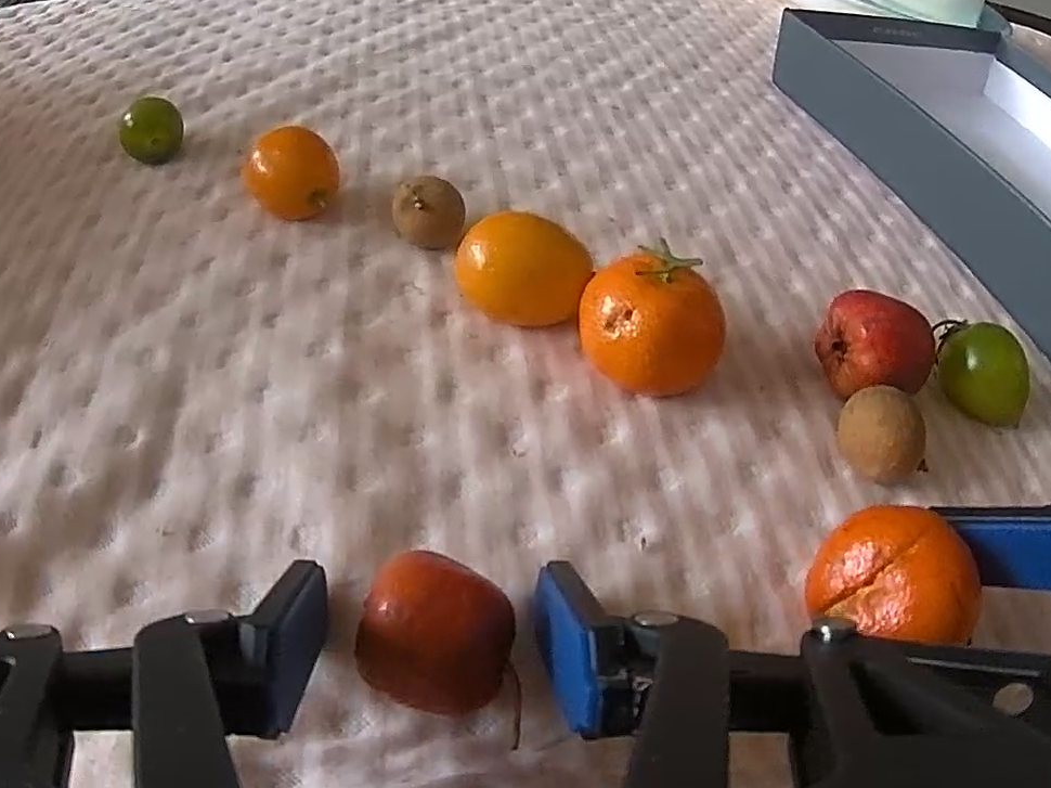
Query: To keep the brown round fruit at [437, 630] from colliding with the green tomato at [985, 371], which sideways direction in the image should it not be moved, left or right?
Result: right
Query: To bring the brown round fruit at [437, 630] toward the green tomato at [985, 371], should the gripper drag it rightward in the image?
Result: yes
